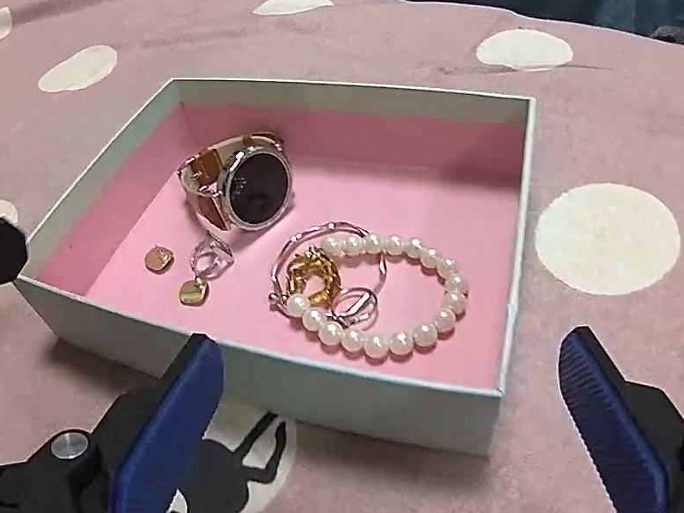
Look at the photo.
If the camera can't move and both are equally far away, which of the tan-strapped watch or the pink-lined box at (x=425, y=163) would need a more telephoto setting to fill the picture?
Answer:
The tan-strapped watch.
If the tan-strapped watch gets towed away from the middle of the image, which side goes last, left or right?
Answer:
Right.
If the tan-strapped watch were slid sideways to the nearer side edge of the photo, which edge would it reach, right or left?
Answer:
Left.
